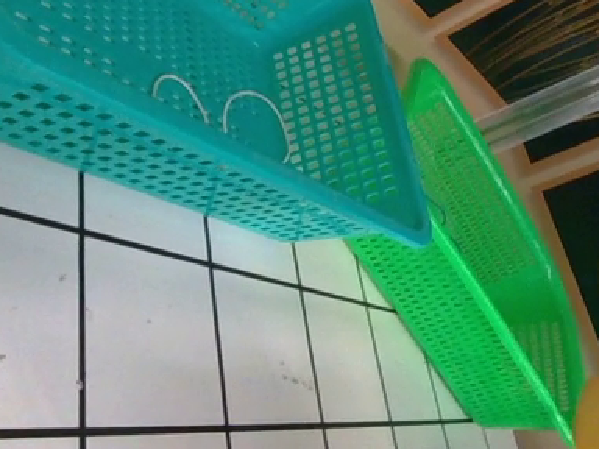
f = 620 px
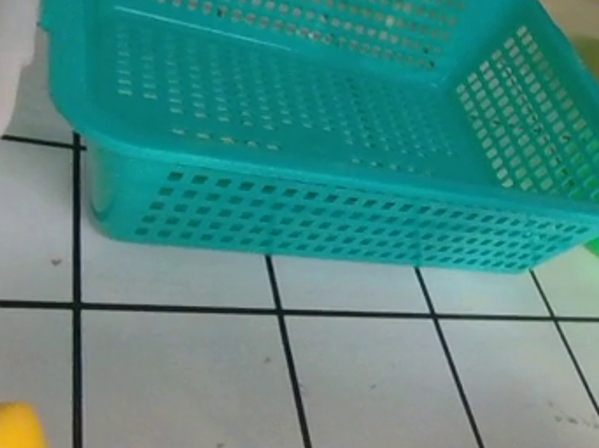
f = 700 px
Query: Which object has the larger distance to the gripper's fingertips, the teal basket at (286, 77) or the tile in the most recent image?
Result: the teal basket
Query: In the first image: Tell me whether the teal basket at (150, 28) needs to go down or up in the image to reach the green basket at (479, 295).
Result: down
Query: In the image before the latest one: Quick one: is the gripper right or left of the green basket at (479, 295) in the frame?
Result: left
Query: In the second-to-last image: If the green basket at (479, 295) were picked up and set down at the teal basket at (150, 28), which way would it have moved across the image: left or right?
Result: left
